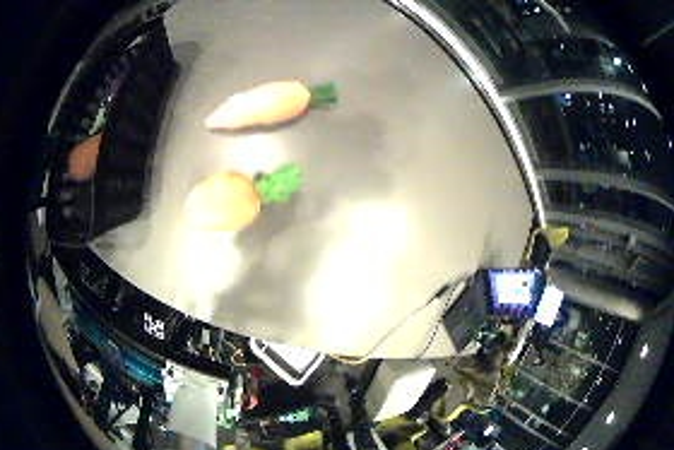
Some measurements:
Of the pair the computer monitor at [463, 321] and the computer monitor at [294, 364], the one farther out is the computer monitor at [294, 364].
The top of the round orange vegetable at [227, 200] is 3.5 inches above the table.
